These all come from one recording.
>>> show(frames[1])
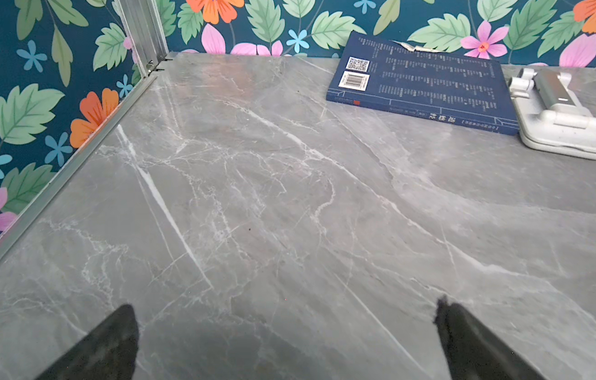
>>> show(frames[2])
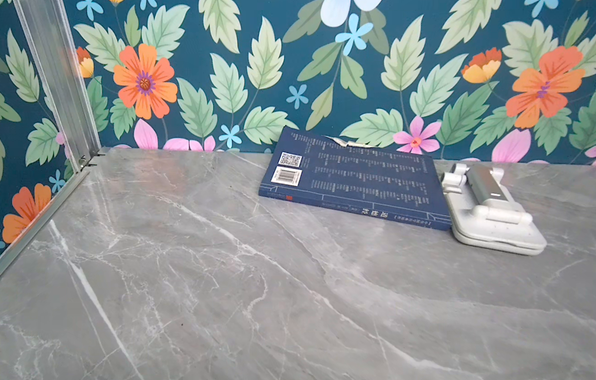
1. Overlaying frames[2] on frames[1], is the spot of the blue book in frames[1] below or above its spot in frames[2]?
above
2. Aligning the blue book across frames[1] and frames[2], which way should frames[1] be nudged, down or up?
down
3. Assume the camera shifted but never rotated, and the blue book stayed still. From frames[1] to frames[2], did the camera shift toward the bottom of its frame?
no
